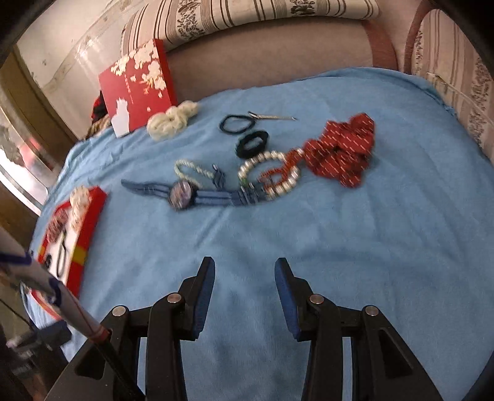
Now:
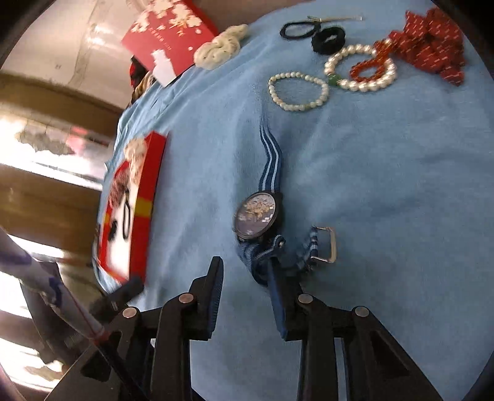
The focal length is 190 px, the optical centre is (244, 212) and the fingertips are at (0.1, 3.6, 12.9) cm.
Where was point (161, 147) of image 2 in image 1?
[101, 203]
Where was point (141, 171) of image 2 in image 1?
[82, 221]
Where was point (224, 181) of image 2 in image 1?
[146, 251]
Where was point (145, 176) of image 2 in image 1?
[84, 227]
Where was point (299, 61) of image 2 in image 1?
[223, 158]
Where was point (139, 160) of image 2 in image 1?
[81, 210]
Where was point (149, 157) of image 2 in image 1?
[90, 211]
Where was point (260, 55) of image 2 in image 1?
[197, 143]
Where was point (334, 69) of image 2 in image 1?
[246, 173]
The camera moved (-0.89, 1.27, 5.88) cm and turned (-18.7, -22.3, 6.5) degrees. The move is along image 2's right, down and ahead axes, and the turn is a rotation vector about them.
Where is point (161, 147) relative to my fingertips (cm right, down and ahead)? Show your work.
Same point in image 1: (101, 203)
Lens distortion: too large to triangulate
Estimated depth ~ 29.4 cm
Right of the camera ~ -14.5 cm
Down from the camera ~ -11.3 cm
Offset = (right, down, depth) - fingertips = (-14.5, -11.3, 29.4) - (0.1, 3.6, 12.9) = (-14.6, -14.9, 16.5) cm
Between the fingers? no
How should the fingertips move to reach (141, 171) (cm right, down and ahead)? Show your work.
Same point in image 1: (82, 221)
Lens distortion: too large to triangulate
Estimated depth ~ 28.0 cm
Right of the camera ~ -17.2 cm
Down from the camera ~ -6.9 cm
Offset = (right, down, depth) - fingertips = (-17.2, -6.9, 28.0) - (0.1, 3.6, 12.9) = (-17.3, -10.5, 15.1) cm
Between the fingers? no
